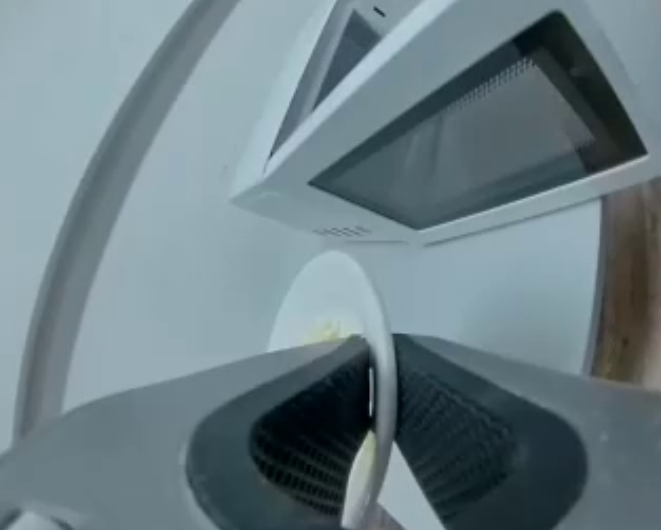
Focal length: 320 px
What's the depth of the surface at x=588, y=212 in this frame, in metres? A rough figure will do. The camera is 0.25 metres from the surface at x=588, y=212.
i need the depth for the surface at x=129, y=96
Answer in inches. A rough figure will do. Approximately 43 inches.
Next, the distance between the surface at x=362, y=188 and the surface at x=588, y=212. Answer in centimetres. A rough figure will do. Looks like 23 centimetres.
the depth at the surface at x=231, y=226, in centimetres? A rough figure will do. About 143 centimetres from the camera.
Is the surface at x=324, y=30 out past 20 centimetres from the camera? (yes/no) yes
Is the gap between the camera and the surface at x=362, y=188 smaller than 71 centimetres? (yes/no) yes
